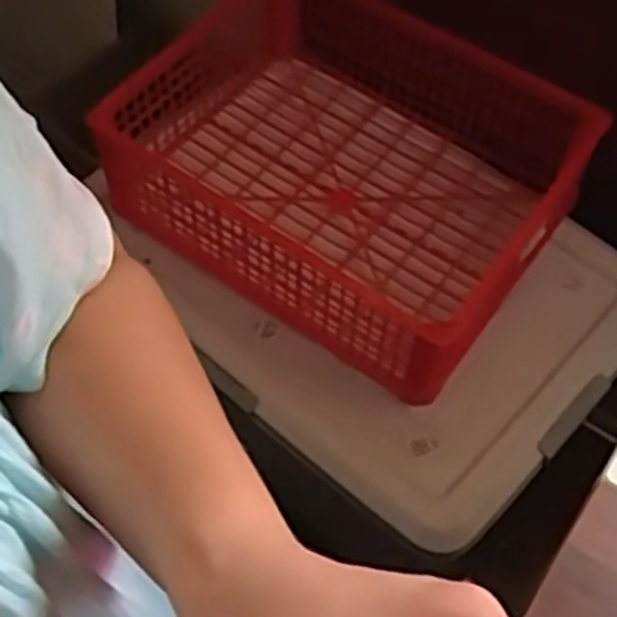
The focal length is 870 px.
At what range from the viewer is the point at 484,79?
98.8 centimetres

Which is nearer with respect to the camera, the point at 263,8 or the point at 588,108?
the point at 588,108

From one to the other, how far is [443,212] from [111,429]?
75.8 centimetres

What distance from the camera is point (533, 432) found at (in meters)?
0.882

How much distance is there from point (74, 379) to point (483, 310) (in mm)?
689

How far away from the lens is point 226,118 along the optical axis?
1.071m

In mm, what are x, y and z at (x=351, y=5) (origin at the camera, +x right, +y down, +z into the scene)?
(50, -351, 1017)

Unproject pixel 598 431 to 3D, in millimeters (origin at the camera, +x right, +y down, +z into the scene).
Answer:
(295, 125, 883)

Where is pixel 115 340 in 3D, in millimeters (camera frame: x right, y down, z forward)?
(-77, 13, 347)

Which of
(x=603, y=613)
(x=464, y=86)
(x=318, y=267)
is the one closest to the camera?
(x=603, y=613)

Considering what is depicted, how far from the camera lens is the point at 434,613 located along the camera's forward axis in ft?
0.773

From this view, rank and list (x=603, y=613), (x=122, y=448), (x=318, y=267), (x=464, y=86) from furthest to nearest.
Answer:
(x=464, y=86)
(x=318, y=267)
(x=603, y=613)
(x=122, y=448)

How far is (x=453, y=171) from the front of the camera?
1051 millimetres

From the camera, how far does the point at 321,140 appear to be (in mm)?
1072

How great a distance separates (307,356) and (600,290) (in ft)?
1.120

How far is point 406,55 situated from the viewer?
1023 millimetres

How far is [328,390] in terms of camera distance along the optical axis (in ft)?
3.073

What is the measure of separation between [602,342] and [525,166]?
0.761 ft

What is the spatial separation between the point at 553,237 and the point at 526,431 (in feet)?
0.921

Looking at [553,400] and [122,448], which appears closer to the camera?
[122,448]

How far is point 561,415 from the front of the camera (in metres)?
0.892

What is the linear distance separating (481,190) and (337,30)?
257mm
